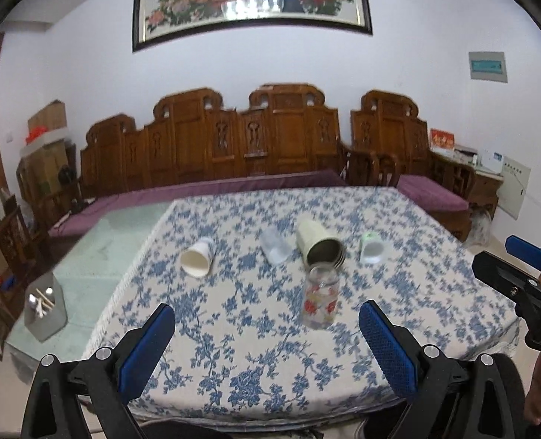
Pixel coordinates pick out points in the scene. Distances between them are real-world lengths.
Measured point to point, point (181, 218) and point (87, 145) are 1.6 meters apart.
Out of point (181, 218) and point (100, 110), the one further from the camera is point (100, 110).
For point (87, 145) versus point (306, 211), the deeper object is point (87, 145).
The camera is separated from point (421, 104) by 1.4 meters.
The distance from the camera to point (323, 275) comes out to 0.3 meters.
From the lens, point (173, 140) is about 1.5 meters away.
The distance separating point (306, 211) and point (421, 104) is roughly 1.6 meters.
